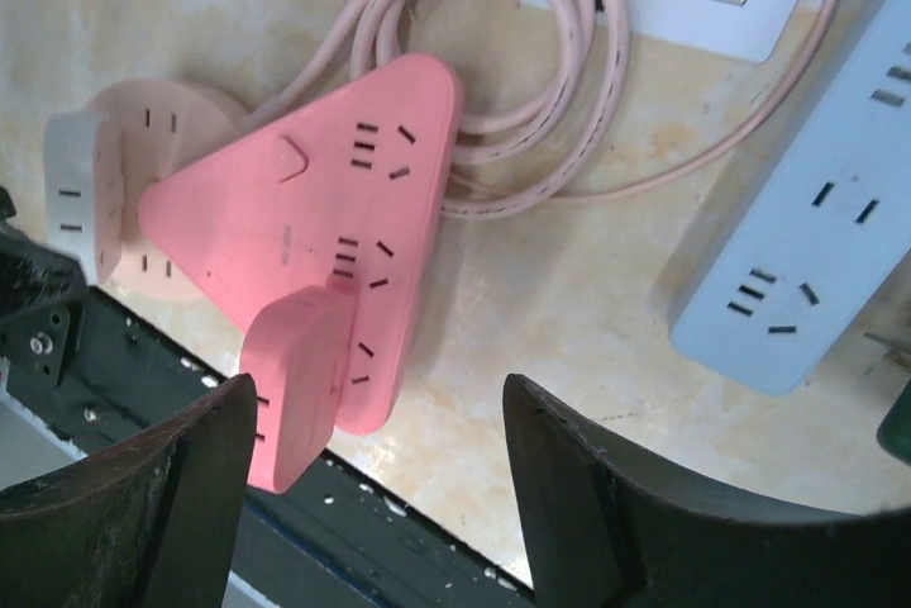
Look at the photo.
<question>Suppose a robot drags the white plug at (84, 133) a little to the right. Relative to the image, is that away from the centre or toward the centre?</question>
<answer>toward the centre</answer>
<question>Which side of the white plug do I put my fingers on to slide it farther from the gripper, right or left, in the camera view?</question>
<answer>right</answer>
